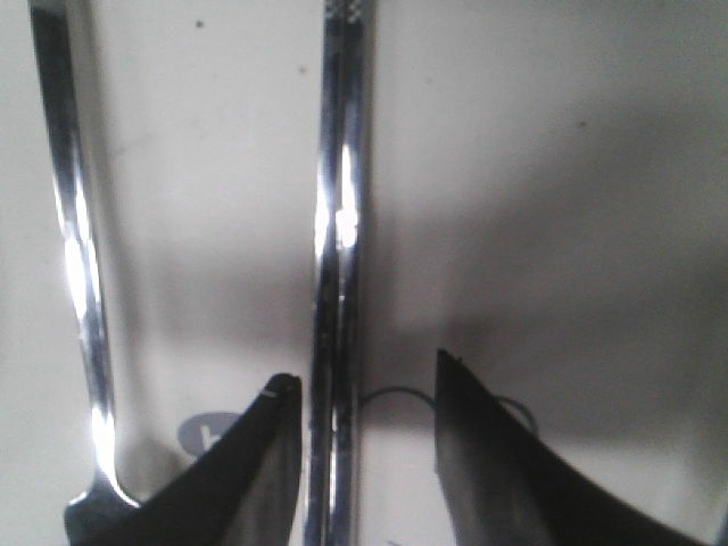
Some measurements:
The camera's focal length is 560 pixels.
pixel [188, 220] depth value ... 0.13 m
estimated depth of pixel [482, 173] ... 0.12 m
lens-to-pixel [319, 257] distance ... 0.12 m
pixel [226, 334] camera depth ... 0.13 m
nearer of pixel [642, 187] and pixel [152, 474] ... pixel [642, 187]
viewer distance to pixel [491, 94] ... 0.11 m
